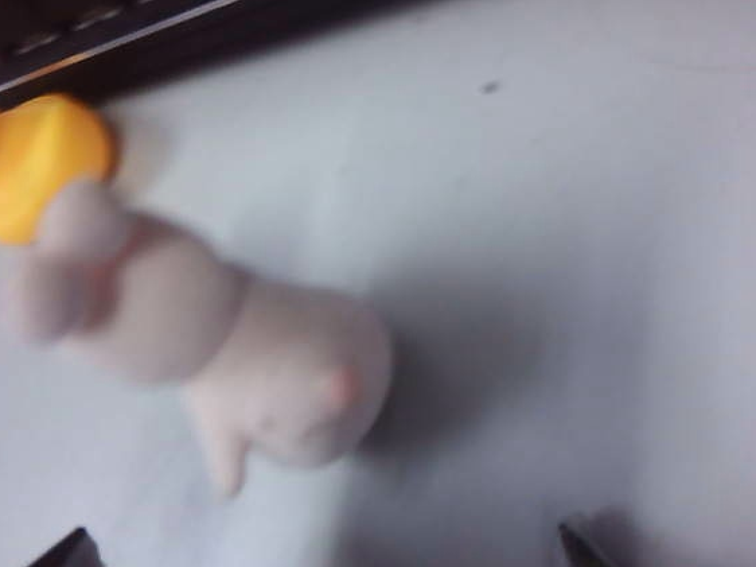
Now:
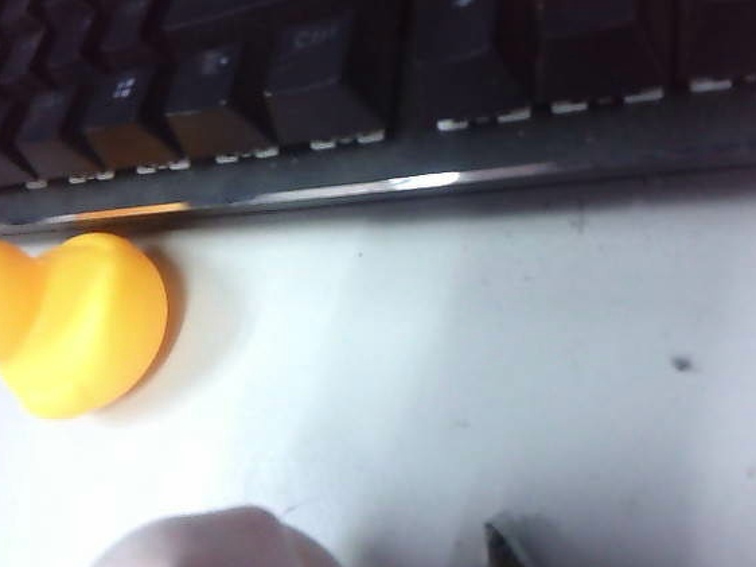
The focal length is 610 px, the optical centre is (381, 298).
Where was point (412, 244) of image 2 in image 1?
[301, 61]
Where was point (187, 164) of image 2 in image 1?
[117, 12]
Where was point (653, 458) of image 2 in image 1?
[473, 149]
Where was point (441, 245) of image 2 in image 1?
[323, 57]
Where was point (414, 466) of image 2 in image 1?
[313, 204]
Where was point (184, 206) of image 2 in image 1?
[117, 41]
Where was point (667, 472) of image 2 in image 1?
[483, 154]
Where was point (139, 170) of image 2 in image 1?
[78, 26]
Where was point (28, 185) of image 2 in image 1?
out of view
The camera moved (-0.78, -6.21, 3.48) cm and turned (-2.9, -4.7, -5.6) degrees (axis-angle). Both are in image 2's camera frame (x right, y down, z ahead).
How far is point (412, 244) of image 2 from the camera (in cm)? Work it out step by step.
Same point in image 1: (301, 61)
Lens distortion: small
Corrected for the turn = (301, 61) rotated by (2.9, 4.7, 5.6) degrees = (376, 22)
Disparity in y = 22 - 244 = -222 px
Pixels from centre = 22 - 298 = -276 px
Depth = (focal length × move down - pixels from centre × move ahead) / disparity = (610 × (-6.21) - (-276) × 3.48) / (-222) = (-3788.1 - (-960.48)) / (-222) = -2827.62 / (-222) = 12.7 cm
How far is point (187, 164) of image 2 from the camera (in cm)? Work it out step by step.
Same point in image 1: (117, 12)
Lens distortion: small
Corrected for the turn = (117, 12) rotated by (2.9, 4.7, 5.6) degrees = (199, -39)
Disparity in y = -39 - 164 = -203 px
Pixels from centre = -39 - 298 = -337 px
Depth = (focal length × move down - pixels from centre × move ahead) / disparity = (610 × (-6.21) - (-337) × 3.48) / (-203) = (-3788.1 - (-1172.76)) / (-203) = -2615.34 / (-203) = 12.9 cm
